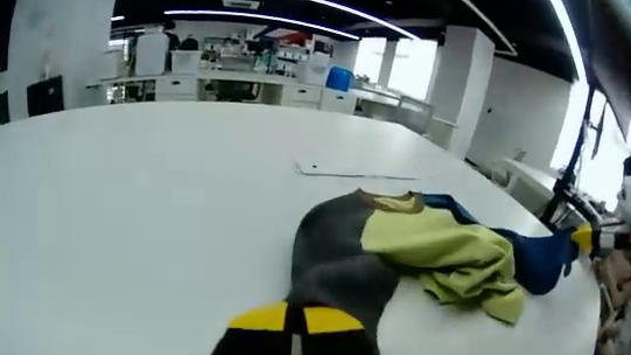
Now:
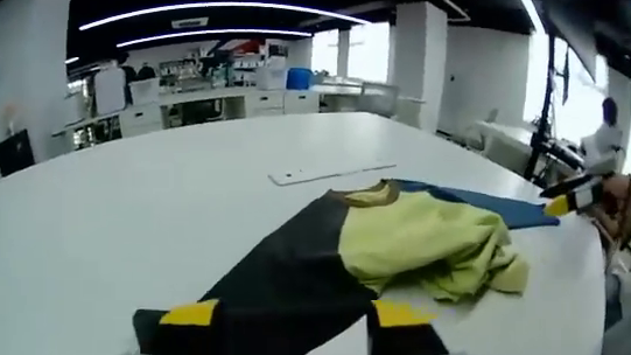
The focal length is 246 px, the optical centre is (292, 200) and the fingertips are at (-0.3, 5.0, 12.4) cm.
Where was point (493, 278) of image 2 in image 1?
[489, 299]
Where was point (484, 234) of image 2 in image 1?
[492, 254]
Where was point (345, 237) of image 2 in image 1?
[364, 234]
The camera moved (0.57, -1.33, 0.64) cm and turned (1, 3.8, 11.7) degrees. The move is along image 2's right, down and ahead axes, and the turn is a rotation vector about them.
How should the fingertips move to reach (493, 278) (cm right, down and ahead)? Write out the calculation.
In image 1: (489, 299)
Lens distortion: too large to triangulate
Depth by eye ≈ 20.2 cm
Right of the camera ≈ 23.4 cm
Down from the camera ≈ 9.1 cm
Offset = (right, down, depth) − fingertips = (23.4, 9.1, 20.2) − (-0.3, 5.0, 12.4) = (23.7, 4.1, 7.8) cm
Is that point where the fingertips would close? no
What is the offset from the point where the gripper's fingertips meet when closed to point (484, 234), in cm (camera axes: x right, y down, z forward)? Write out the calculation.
In image 1: (492, 254)
Lens distortion: too large to triangulate
Depth by eye ≈ 19.4 cm
Right of the camera ≈ 19.8 cm
Down from the camera ≈ 3.5 cm
Offset = (right, down, depth) − fingertips = (19.8, 3.5, 19.4) − (-0.3, 5.0, 12.4) = (20.1, -1.5, 7.0) cm
Is that point where the fingertips would close? no
